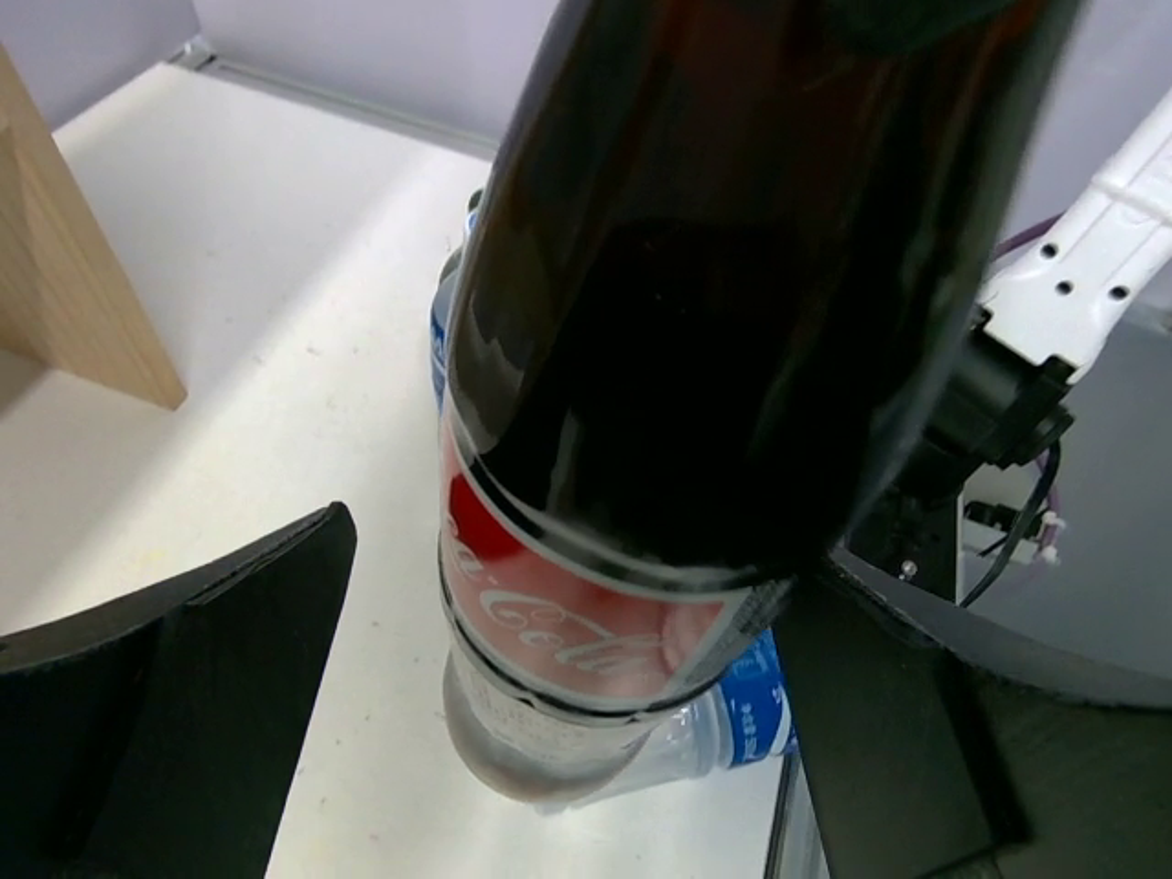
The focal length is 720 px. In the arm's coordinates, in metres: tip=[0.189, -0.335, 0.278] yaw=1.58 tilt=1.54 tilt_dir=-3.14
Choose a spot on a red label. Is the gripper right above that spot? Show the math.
Red label: pixel (596, 645)
Where the gripper would land: (516, 799)
Offset right in the picture ~ 0.005 m
Offset up in the picture ~ -0.038 m (measured parallel to the ground, though from here the point appears above the landing spot)
Picture right, in the arm's axes = (cos(yaw), sin(yaw)) = (cos(1.58), sin(1.58)) = (-0.009, 1.000)
Picture up, in the arm's axes = (-sin(yaw), cos(yaw)) = (-1.000, -0.009)
Move = offset right * picture right + offset up * picture up = 0.005 * (-0.009, 1.000) + (-0.038) * (-1.000, -0.009) = (0.038, 0.005) m
New position = tip + move = (0.189, -0.335) + (0.038, 0.005) = (0.227, -0.330) m
Length of the move = sqrt(0.038**2 + 0.005**2) = 0.038 m
Lined up (within 0.02 m)? 0.038 >= 0.02, so no
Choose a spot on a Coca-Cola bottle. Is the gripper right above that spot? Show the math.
Coca-Cola bottle: pixel (746, 196)
Where the gripper would land: (516, 799)
Offset right in the picture ~ 0.009 m
Offset up in the picture ~ -0.027 m (measured parallel to the ground, though from here the point appears above the landing spot)
Picture right, in the arm's axes = (cos(yaw), sin(yaw)) = (cos(1.58), sin(1.58)) = (-0.009, 1.000)
Picture up, in the arm's axes = (-sin(yaw), cos(yaw)) = (-1.000, -0.009)
Move = offset right * picture right + offset up * picture up = 0.009 * (-0.009, 1.000) + (-0.027) * (-1.000, -0.009) = (0.027, 0.009) m
New position = tip + move = (0.189, -0.335) + (0.027, 0.009) = (0.216, -0.326) m
Length of the move = sqrt(0.027**2 + 0.009**2) = 0.028 m
Lined up (within 0.02 m)? 0.028 >= 0.02, so no
